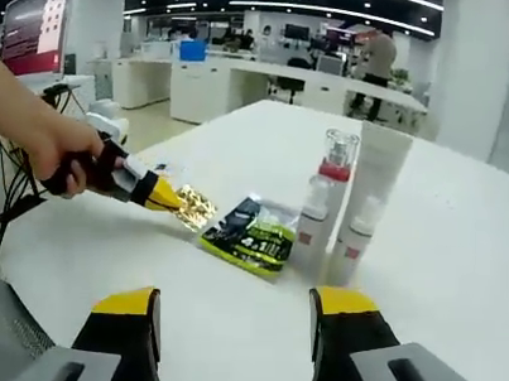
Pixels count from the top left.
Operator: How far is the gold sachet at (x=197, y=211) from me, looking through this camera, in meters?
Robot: 0.363
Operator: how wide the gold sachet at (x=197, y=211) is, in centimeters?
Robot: 6.0
